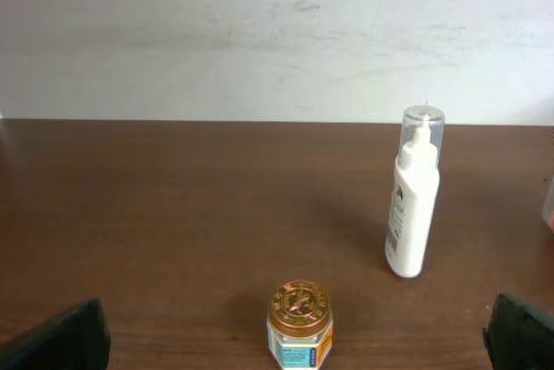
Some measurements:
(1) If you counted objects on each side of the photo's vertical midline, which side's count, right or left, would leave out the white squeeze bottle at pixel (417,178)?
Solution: left
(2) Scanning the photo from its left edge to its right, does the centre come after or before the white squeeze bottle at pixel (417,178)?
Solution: before
